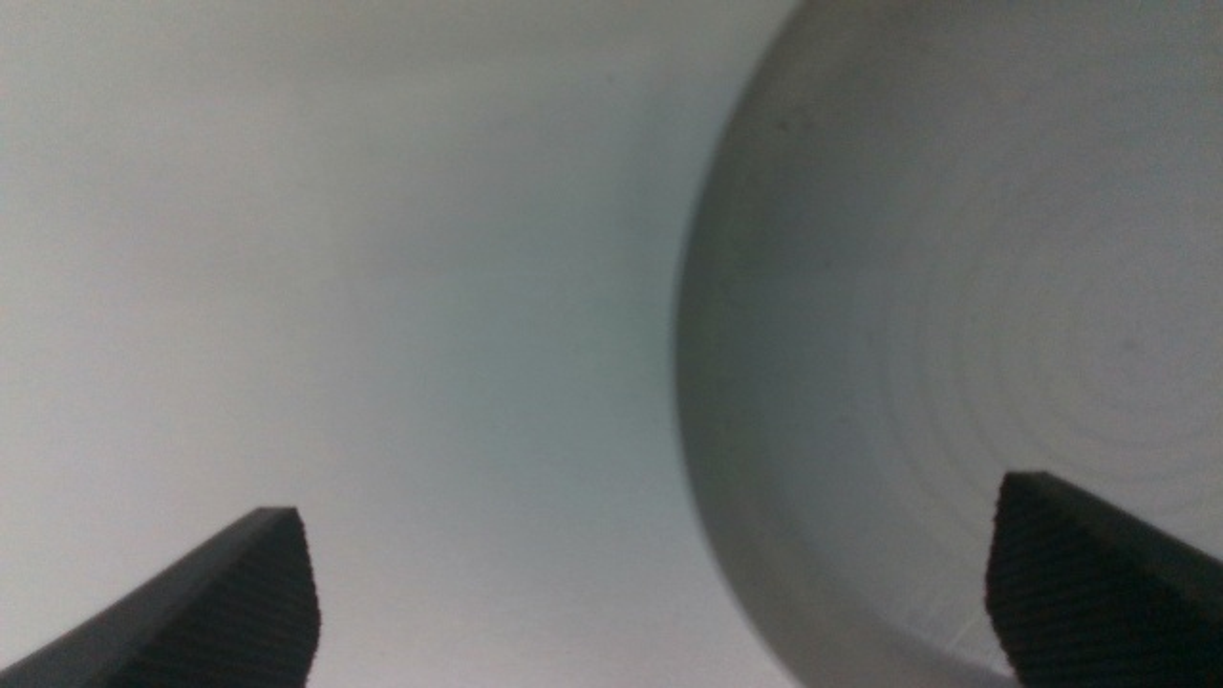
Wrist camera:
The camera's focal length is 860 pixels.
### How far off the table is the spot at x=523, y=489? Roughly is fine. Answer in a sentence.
Its height is 0 cm.

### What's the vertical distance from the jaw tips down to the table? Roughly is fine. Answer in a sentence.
The drop is 5 cm.

